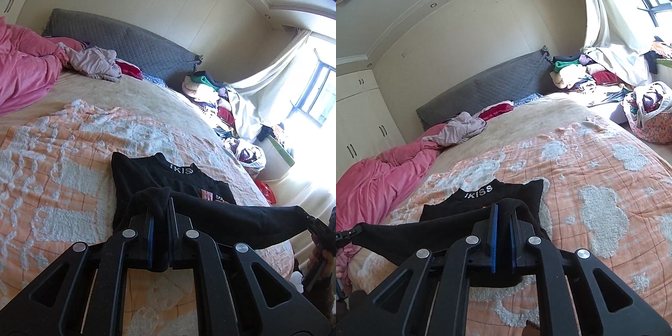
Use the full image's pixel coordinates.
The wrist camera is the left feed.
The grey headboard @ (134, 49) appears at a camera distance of 1.53 m.
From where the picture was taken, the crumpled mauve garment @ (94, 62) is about 0.80 m away.
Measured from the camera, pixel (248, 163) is 1.62 m away.
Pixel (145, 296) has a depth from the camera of 0.18 m.
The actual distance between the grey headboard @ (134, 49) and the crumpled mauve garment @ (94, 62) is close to 1.05 m.
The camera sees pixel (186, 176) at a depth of 0.47 m.
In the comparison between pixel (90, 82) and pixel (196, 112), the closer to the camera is pixel (90, 82).
